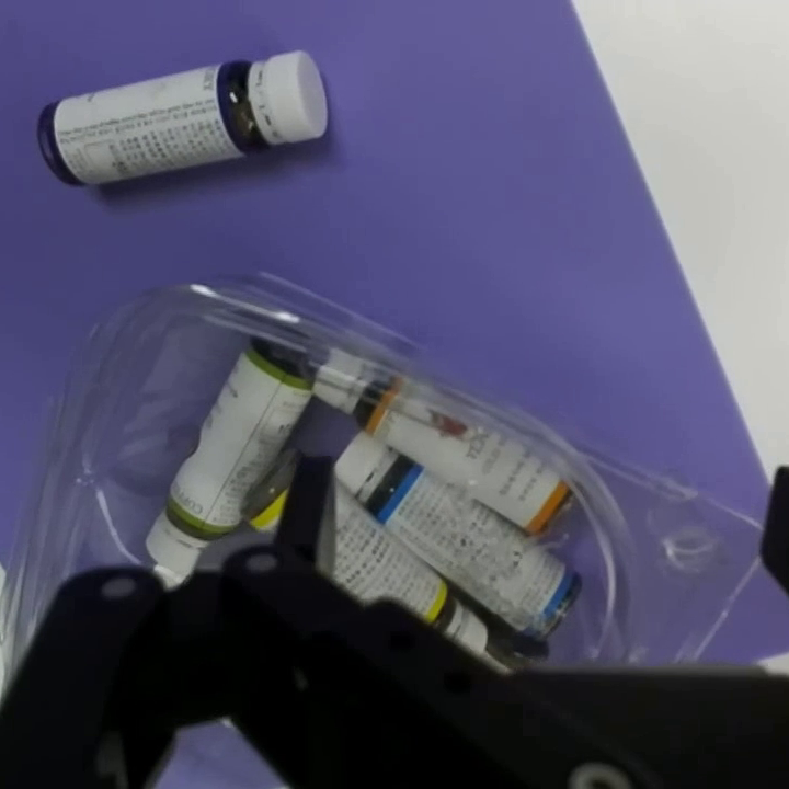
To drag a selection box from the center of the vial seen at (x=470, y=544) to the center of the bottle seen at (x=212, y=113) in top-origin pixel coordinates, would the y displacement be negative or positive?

Negative

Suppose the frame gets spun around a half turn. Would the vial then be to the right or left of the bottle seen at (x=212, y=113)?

Left

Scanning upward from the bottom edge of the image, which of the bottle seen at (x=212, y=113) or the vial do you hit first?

The vial

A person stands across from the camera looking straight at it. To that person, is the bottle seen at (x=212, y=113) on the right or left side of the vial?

Right

